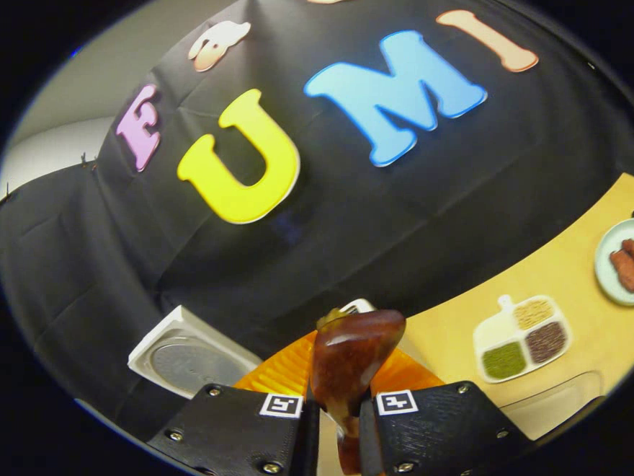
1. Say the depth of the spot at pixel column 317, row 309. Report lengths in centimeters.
62.8cm
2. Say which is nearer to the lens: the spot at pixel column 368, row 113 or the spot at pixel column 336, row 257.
the spot at pixel column 368, row 113
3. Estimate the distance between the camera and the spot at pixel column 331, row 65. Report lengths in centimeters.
38.8cm
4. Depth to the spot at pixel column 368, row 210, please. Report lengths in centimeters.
50.2cm
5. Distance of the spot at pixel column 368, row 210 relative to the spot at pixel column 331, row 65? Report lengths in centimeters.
40.2cm
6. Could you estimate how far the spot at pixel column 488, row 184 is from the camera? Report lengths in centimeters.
39.7cm
